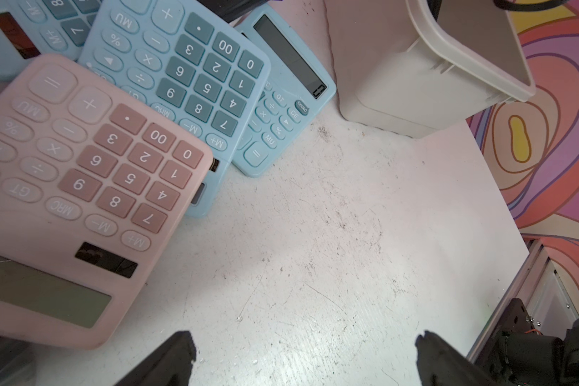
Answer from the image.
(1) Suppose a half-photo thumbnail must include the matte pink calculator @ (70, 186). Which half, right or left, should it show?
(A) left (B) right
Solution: A
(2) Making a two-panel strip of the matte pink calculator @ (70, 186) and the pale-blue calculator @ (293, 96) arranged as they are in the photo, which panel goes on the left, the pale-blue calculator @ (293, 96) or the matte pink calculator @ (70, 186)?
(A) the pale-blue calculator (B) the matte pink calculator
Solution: B
